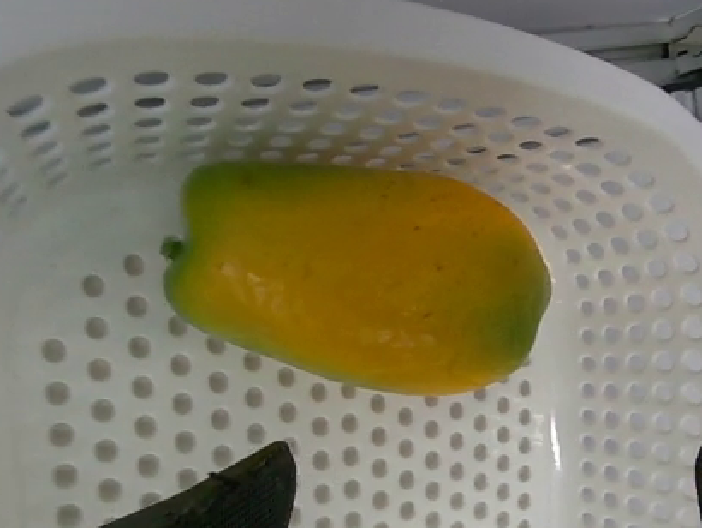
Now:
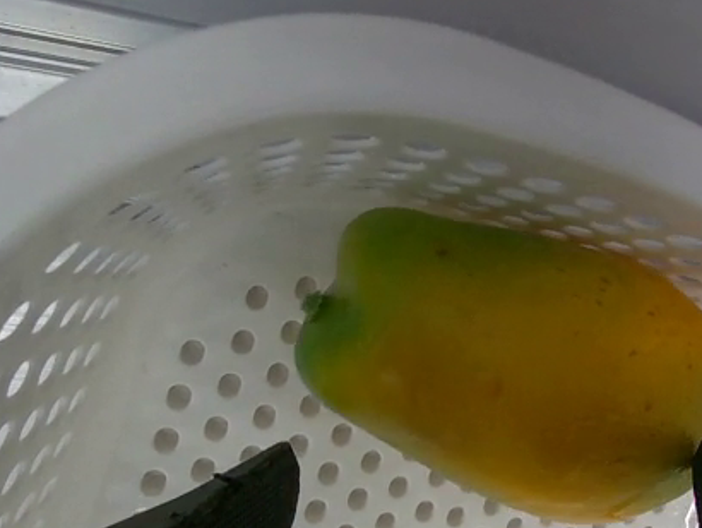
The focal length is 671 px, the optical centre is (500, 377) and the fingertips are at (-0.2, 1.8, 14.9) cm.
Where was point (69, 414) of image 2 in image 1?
out of view
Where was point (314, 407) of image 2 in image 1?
[184, 365]
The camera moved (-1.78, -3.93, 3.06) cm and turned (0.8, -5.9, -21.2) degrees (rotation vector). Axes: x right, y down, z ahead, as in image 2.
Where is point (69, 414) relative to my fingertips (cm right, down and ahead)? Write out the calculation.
In image 1: out of view, so can't triangulate
Depth ≈ 14.2 cm
Right of the camera = (x − centre x) × depth / focal length = (69 − 500) × 14.2 / 671 = -9.1 cm
Down from the camera = (y − centre y) × depth / focal length = (414 − 377) × 14.2 / 671 = 0.8 cm
From the fingertips = (right, down, depth) − fingertips = (-9.1, 0.8, 14.2) − (-0.2, 1.8, 14.9) = (-8.9, -1.0, -0.7) cm
Between the fingers? no
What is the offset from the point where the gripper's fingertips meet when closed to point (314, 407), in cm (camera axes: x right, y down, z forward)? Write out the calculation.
In image 1: (184, 365)
Lens distortion: small
Without the rotation = (184, 365) rotated by (-0.8, 5.9, 21.2) degrees = (286, 278)
Disparity in y = 278 − 407 = -129 px
Pixels from centre = 278 − 377 = -99 px
Depth = (focal length × move down − pixels from centre × move ahead) / disparity = (671 × (-3.93) − (-99) × 3.06) / (-129) = (-2637.03 − (-302.94)) / (-129) = -2334.09 / (-129) = 18.1 cm
Right of the camera = (x − centre x) × depth / focal length = (314 − 500) × 18.1 / 671 = -5.0 cm
Down from the camera = (y − centre y) × depth / focal length = (407 − 377) × 18.1 / 671 = 0.8 cm
From the fingertips = (right, down, depth) − fingertips = (-5.0, 0.8, 18.1) − (-0.2, 1.8, 14.9) = (-4.8, -1.0, 3.2) cm
Between the fingers? no
